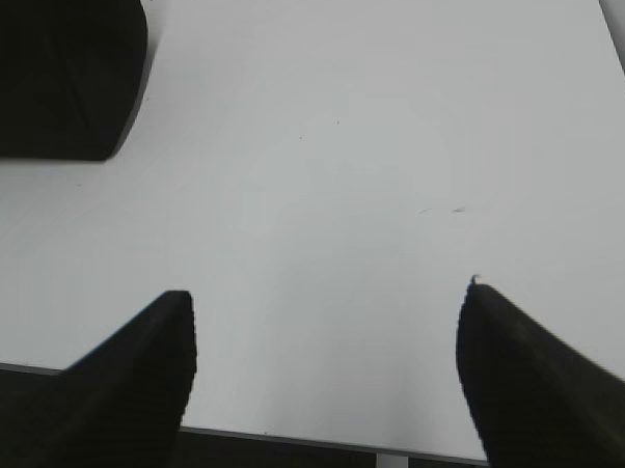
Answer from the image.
The left/right gap between the gripper fingers and the black bag at <73, 47> measures 168 mm to the left.
Ignoring sideways offset, the black bag at <73, 47> is ahead of the fingertips along the gripper's pointing direction by 270 mm.
In the end effector frame, the vertical misalignment between the approach axis and the black bag at <73, 47> is 38 mm up.
